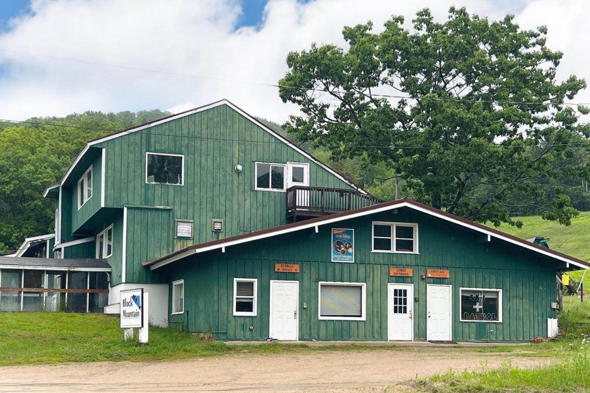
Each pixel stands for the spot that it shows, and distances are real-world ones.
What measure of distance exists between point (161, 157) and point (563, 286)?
21483mm

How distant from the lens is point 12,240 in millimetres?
64375

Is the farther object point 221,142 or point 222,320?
point 221,142

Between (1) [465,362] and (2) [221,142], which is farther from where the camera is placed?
(2) [221,142]

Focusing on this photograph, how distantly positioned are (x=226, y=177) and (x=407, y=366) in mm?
14675

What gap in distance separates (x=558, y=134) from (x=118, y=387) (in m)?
29.3

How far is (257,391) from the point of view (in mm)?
15273

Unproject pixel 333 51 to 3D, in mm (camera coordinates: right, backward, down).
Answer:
(1943, -41656, -7331)

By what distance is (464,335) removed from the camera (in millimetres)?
29000

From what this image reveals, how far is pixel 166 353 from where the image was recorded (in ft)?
73.6

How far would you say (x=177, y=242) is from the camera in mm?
31688

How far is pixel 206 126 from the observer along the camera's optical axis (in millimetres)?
32719

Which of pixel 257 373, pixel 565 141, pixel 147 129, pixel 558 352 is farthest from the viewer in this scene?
pixel 565 141

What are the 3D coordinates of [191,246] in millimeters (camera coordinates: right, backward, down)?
(-3244, -25750, 1568)

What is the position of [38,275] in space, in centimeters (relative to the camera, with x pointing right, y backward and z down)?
(-1030, -3319, 319)

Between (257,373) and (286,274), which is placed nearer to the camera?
(257,373)

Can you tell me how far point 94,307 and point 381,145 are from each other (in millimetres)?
15988

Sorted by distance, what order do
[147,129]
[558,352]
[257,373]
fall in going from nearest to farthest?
[257,373] < [558,352] < [147,129]

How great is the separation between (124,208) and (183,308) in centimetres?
508

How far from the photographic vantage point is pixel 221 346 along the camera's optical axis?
2423 cm

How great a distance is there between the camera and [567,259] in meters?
29.2

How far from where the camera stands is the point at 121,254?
3134 centimetres

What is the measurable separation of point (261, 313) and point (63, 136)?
188ft
